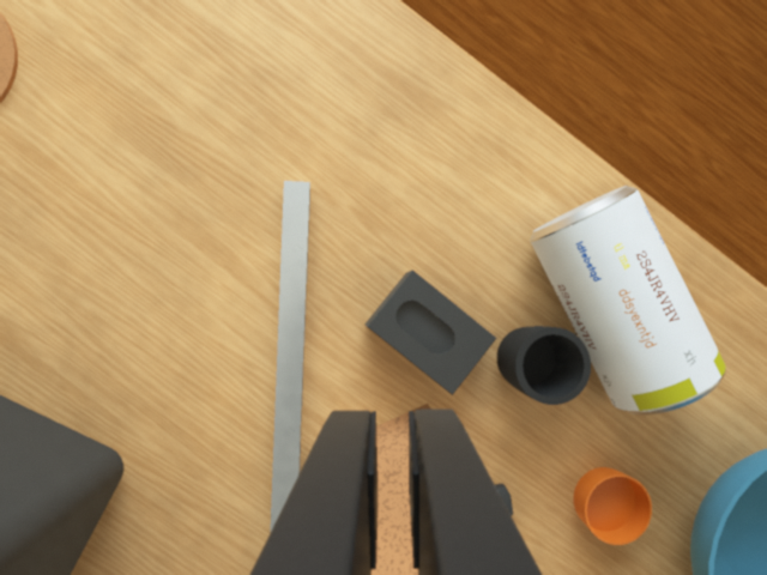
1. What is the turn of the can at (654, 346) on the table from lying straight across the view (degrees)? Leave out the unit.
63
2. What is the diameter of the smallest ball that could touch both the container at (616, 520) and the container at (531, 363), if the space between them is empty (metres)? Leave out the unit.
0.062
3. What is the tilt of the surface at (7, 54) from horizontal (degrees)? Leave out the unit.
2
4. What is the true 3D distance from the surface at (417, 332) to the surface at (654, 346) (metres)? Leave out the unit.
0.130
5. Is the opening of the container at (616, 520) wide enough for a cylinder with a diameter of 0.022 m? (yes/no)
Yes
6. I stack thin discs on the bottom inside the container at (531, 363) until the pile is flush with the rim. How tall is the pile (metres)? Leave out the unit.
0.039
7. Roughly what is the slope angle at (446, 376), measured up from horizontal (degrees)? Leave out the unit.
0
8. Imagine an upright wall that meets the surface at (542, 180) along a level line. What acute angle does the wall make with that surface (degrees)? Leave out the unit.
90
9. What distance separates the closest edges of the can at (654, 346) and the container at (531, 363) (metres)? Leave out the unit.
0.005
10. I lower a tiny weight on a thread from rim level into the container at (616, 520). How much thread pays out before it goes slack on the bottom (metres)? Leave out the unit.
0.015
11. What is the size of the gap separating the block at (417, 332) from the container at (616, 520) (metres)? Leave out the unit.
0.108
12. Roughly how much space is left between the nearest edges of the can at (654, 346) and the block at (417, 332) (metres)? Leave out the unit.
0.046
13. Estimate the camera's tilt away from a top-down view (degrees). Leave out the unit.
5
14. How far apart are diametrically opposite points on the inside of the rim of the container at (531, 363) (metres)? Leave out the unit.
0.036
